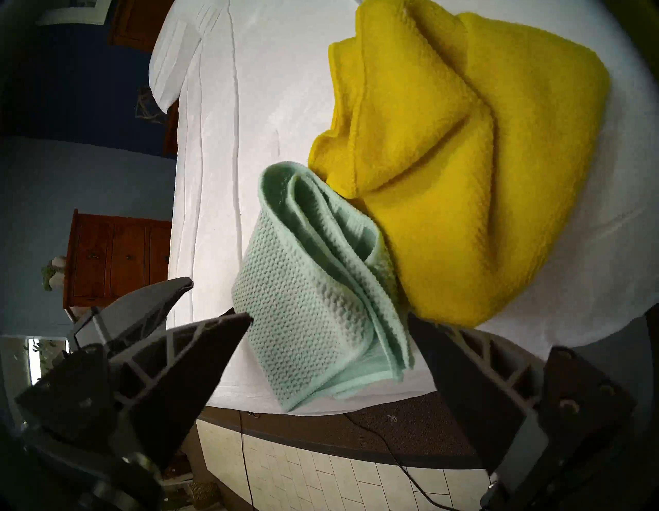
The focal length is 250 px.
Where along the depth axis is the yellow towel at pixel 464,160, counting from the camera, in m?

0.089

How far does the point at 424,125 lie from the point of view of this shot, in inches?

3.6

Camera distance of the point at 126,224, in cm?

147.5

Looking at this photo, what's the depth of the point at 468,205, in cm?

8.9

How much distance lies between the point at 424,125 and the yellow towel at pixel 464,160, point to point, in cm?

2.0

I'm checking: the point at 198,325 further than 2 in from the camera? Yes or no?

Yes.

